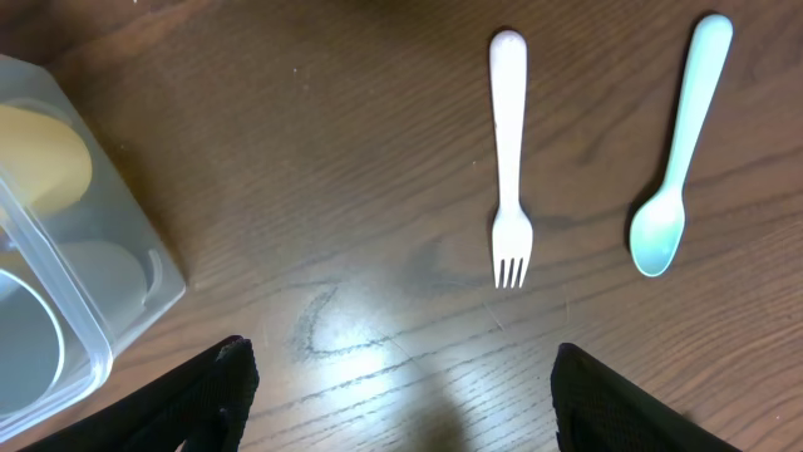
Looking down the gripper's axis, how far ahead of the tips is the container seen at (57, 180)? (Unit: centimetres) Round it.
13 centimeters
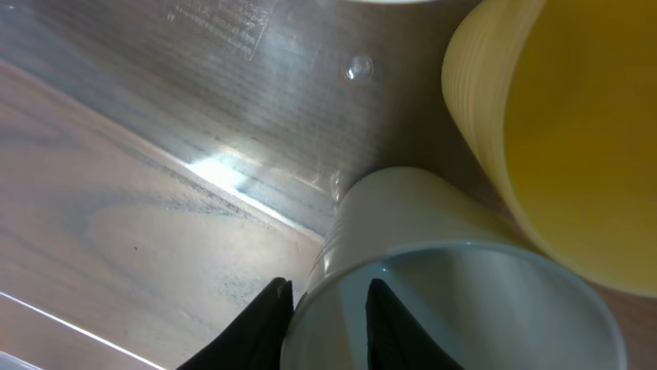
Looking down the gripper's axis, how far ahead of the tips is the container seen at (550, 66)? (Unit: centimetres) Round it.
7 centimeters
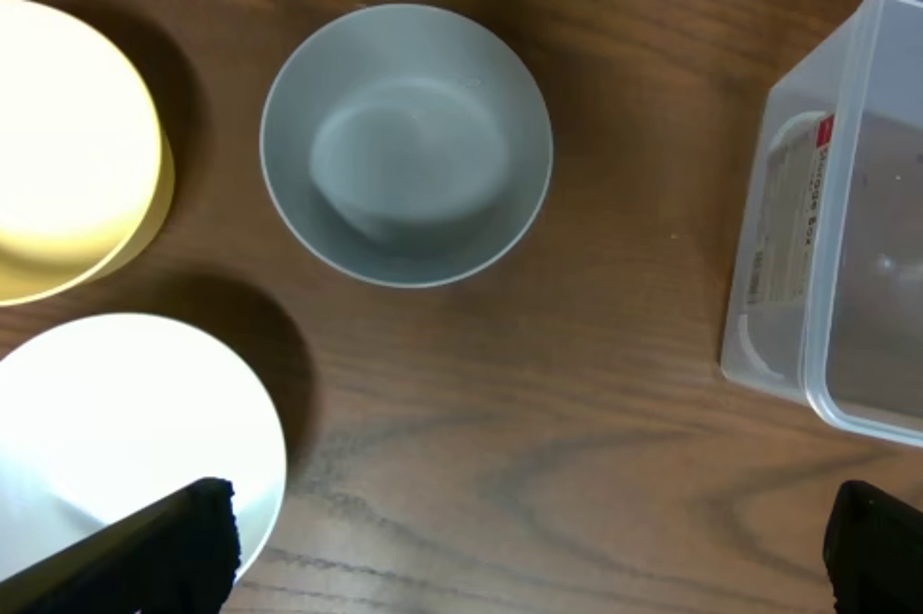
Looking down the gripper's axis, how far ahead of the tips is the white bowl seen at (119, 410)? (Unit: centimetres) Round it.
15 centimeters
